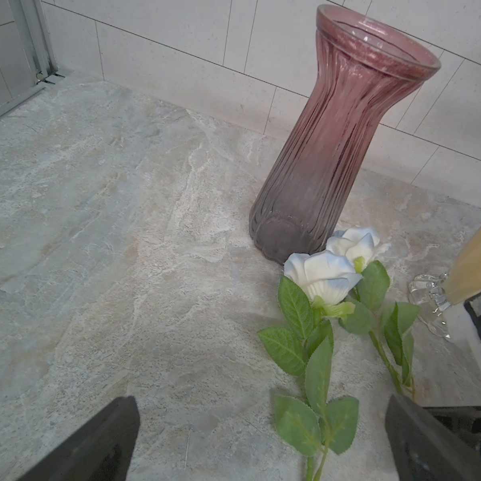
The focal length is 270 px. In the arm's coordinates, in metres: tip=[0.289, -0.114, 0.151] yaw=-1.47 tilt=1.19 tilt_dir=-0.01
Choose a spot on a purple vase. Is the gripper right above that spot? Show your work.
Purple vase: at (374, 65)
Where the gripper would land: (211, 452)
Error right in the image ≈ 0.056 m
Error up in the image ≈ 0.172 m
Image right, in the arm's axes = (cos(yaw), sin(yaw)) = (cos(-1.47), sin(-1.47)) = (0.101, -0.995)
Image up, in the arm's axes = (-sin(yaw), cos(yaw)) = (0.995, 0.101)
Move = error right × image right + error up × image up = 0.056 × (0.101, -0.995) + 0.172 × (0.995, 0.101) = (0.177, -0.038) m
New position = tip + move = (0.289, -0.114) + (0.177, -0.038) = (0.466, -0.152) m
Length of the move = √(0.177² + (-0.038)²) = 0.181 m
Lined up (within 0.02 m)? 0.181 ≥ 0.02, so no
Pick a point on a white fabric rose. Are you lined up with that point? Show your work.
White fabric rose: at (323, 274)
Where the gripper would land: (211, 452)
Error right in the image ≈ 0.086 m
Error up in the image ≈ 0.130 m
Image right, in the arm's axes = (cos(yaw), sin(yaw)) = (cos(-1.47), sin(-1.47)) = (0.101, -0.995)
Image up, in the arm's axes = (-sin(yaw), cos(yaw)) = (0.995, 0.101)
Move = error right × image right + error up × image up = 0.086 × (0.101, -0.995) + 0.130 × (0.995, 0.101) = (0.138, -0.072) m
New position = tip + move = (0.289, -0.114) + (0.138, -0.072) = (0.427, -0.186) m
Length of the move = √(0.138² + (-0.072)²) = 0.156 m
Lined up (within 0.02 m)? 0.156 ≥ 0.02, so no
